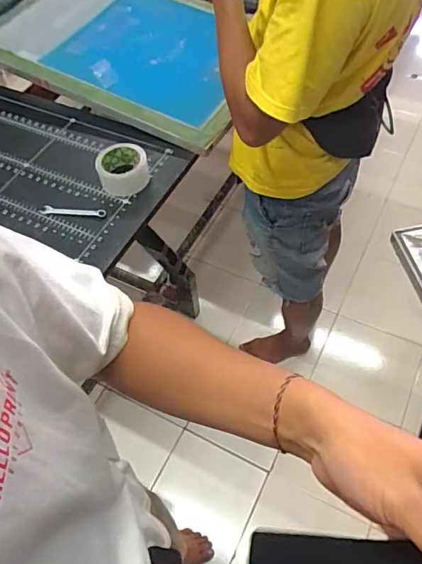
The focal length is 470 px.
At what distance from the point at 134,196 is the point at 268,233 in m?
0.306

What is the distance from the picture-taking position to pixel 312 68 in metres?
0.641

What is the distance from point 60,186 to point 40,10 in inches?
21.46

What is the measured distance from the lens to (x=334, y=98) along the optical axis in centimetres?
72.8

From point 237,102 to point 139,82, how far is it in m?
0.472

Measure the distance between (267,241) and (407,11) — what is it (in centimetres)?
51.2

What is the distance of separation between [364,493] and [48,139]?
981mm

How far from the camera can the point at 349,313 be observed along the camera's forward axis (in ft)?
5.421

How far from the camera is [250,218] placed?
3.412ft

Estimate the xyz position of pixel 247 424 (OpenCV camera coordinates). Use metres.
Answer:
(0.027, 0.105, 0.351)

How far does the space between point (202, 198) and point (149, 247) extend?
2.107 feet

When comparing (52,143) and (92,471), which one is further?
(52,143)

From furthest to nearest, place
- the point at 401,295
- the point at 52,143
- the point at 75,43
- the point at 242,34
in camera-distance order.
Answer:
the point at 401,295
the point at 75,43
the point at 52,143
the point at 242,34

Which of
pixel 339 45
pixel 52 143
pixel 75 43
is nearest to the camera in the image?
pixel 339 45

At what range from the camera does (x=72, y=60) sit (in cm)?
110.5

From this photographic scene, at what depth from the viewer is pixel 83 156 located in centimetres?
99.8

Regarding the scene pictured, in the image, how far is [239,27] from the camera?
0.721 meters

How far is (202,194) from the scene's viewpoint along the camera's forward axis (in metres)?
1.982

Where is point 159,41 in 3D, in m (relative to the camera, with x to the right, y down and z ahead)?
(-0.125, -0.579, 1.141)

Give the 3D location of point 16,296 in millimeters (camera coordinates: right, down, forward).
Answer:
(-128, 10, 310)

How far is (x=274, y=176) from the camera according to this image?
2.994ft

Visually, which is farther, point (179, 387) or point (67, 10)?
point (67, 10)

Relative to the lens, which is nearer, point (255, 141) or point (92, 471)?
point (92, 471)
